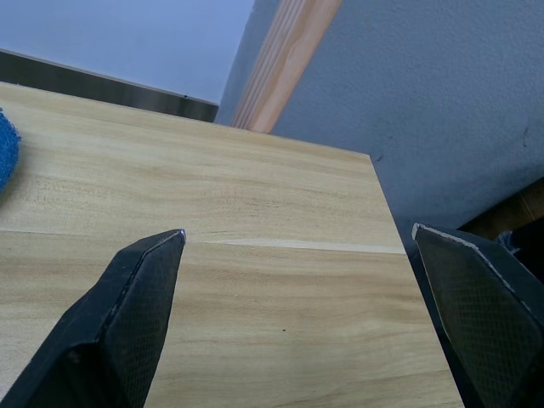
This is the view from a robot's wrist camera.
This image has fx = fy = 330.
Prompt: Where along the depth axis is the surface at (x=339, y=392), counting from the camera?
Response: 15.5 centimeters

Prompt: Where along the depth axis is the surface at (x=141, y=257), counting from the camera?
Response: 7.6 centimeters

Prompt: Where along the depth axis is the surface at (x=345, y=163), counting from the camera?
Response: 26.2 centimeters

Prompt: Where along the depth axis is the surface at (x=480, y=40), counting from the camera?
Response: 50.4 centimeters

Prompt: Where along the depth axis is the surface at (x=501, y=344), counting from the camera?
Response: 6.7 centimeters

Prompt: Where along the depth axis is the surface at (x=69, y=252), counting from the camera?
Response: 15.4 centimeters

